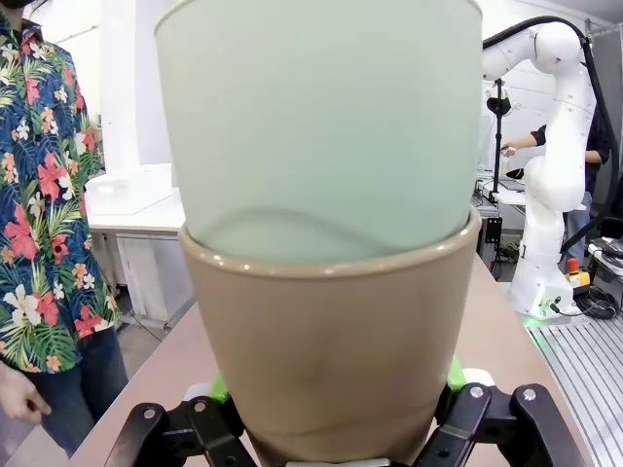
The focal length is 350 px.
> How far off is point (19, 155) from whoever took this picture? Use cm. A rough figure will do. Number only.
41
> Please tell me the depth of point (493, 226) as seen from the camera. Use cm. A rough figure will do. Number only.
188
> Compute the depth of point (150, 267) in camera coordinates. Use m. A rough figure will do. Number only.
2.02
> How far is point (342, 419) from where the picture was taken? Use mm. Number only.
83
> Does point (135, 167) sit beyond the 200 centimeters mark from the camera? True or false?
False
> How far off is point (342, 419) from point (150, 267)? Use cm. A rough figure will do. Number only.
219
